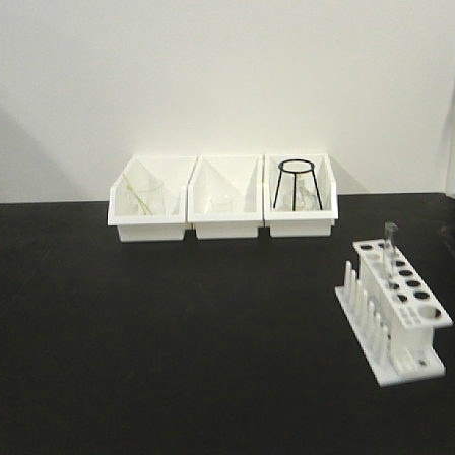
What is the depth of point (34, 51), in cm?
111.4
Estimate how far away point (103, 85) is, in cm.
116.5
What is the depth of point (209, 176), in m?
1.247
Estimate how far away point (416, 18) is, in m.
1.144
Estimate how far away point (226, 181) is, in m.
1.256
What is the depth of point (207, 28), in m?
1.117
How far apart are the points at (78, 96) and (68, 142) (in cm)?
12.0
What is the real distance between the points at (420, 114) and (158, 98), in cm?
62.8
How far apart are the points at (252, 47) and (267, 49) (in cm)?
3.5
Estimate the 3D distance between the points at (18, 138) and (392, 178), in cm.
92.1
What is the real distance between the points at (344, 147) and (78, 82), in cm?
64.6
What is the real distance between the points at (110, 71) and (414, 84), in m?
0.714
